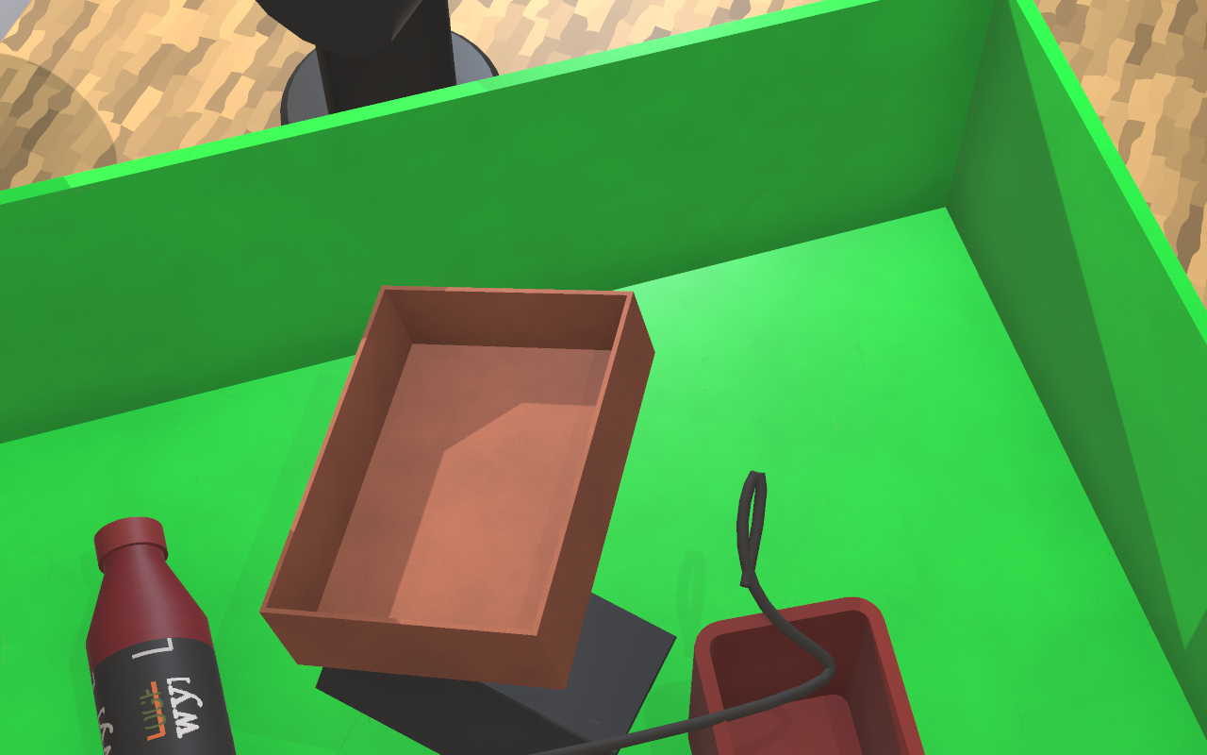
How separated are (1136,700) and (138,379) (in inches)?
18.47

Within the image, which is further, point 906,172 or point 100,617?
point 906,172

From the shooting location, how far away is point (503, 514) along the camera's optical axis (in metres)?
0.767

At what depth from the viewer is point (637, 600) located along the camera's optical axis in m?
0.868

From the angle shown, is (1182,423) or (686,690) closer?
(1182,423)

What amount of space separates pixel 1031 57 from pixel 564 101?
0.654ft

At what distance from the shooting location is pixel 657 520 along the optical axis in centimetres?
88.9

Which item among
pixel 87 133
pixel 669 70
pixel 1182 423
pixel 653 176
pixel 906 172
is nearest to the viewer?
pixel 1182 423

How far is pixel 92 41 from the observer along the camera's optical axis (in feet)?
3.439

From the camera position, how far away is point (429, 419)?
806 millimetres

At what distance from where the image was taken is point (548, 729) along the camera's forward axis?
0.754m

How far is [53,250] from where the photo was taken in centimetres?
81.0

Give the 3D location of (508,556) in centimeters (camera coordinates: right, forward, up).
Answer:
(-3.7, 75.4, -6.9)

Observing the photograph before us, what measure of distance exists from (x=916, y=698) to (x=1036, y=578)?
82 millimetres

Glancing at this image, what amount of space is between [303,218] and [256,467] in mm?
131

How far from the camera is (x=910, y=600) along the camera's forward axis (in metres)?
0.867

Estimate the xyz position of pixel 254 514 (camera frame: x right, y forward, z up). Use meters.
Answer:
(-0.159, 0.892, -0.063)
